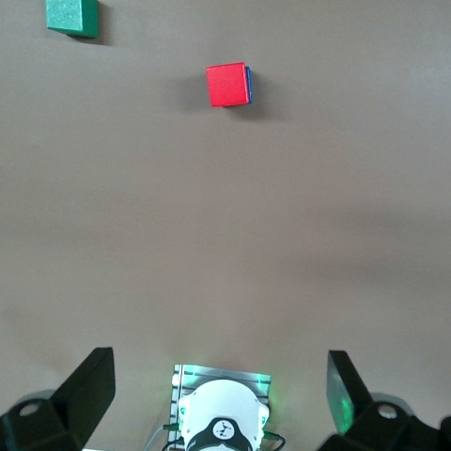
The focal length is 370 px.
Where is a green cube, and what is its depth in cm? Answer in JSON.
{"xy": [73, 18], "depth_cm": 47.5}
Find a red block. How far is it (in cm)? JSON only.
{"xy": [228, 80], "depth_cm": 46.8}
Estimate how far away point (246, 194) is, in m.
0.602
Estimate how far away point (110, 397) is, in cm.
14.7
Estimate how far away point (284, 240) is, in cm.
62.8
